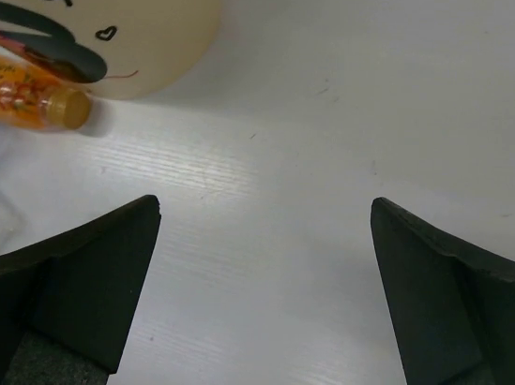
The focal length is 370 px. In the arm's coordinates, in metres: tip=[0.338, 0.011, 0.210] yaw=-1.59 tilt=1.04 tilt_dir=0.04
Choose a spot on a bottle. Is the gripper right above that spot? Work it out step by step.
Bottle: at (13, 94)
Spot straight below the gripper: (293, 214)
Error right in the image ≈ -0.243 m
Error up in the image ≈ 0.102 m
Image right, in the arm's axes = (cos(yaw), sin(yaw)) = (cos(-1.59), sin(-1.59)) = (-0.019, -1.000)
Image up, in the arm's axes = (-sin(yaw), cos(yaw)) = (1.000, -0.019)
Move = error right × image right + error up × image up = -0.243 × (-0.019, -1.000) + 0.102 × (1.000, -0.019) = (0.107, 0.241) m
Target = tip + move = (0.338, 0.011) + (0.107, 0.241) = (0.445, 0.252) m
Distance to move = √(0.107² + 0.241²) = 0.264 m
Lined up (within 0.02 m)? 0.264 ≥ 0.02, so no
